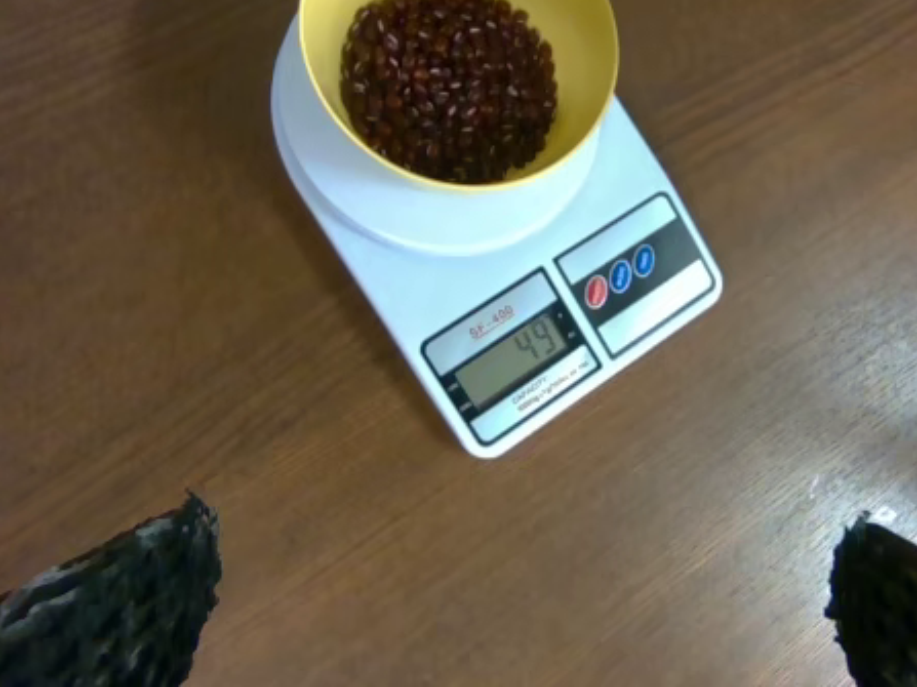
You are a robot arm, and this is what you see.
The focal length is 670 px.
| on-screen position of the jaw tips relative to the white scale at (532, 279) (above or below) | below |
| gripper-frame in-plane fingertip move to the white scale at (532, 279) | left by 0.002 m, then down by 0.047 m |
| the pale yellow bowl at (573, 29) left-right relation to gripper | right |
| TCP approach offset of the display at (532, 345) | 0.201 m |
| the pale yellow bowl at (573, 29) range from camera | 0.281 m |
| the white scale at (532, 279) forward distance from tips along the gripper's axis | 0.213 m |
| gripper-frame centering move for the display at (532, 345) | left by 0.002 m, then down by 0.075 m |
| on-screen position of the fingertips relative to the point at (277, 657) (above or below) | above |
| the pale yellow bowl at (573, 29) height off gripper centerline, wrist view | up by 0.058 m |
